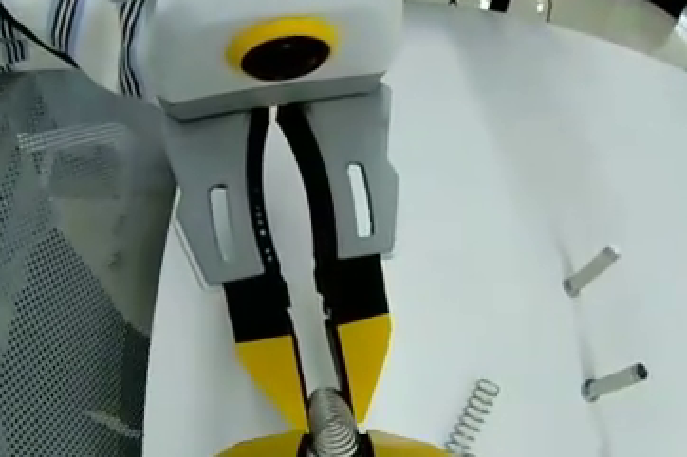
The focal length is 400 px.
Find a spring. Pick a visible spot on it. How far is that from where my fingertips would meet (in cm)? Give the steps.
Where the fingertips would meet: at (339, 444), depth ~ 12.5 cm
Spring: at (331, 414), depth ~ 12.8 cm
Forward = object depth - fingertip depth = 12.8 - 12.5 = 0.3 cm
Right of the fingertips ~ -0.3 cm
Down from the fingertips ~ -1.0 cm
Total distance = sqrt(forward**2 + right**2 + down**2) = sqrt(0.3**2 + (-0.3)**2 + (-1.0)**2) = 1.1 cm
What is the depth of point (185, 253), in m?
0.275
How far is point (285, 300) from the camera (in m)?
0.140
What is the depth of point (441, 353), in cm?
24.5
